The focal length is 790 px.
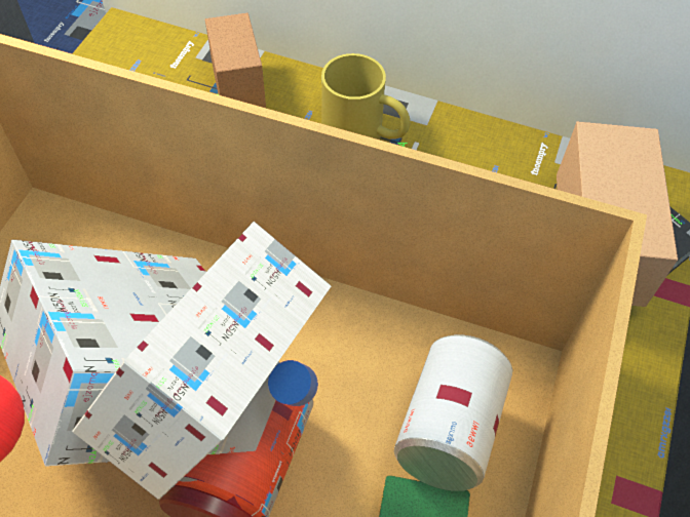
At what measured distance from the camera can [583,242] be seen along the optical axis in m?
0.620

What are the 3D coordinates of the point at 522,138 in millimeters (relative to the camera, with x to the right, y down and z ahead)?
(207, -140, 915)

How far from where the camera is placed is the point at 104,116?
706 millimetres

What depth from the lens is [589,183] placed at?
736mm

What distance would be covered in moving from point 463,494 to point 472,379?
0.099 m

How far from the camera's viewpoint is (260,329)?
19.37 inches

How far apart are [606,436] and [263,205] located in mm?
379

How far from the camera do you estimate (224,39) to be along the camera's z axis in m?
0.879

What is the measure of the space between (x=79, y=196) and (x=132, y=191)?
0.083m

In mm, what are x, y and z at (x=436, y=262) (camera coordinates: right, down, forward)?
(83, 3, 712)

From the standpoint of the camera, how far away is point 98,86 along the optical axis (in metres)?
0.674

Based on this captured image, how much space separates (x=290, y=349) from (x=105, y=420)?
0.301 metres

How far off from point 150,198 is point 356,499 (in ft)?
1.169

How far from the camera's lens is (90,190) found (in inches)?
32.38

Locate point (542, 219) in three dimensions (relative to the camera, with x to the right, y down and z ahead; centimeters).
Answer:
(15.5, -3.1, 61.4)

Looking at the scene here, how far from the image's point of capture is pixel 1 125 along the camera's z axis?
77.9 centimetres

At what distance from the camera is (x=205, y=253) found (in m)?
0.817

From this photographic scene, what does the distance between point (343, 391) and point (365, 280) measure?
0.114m
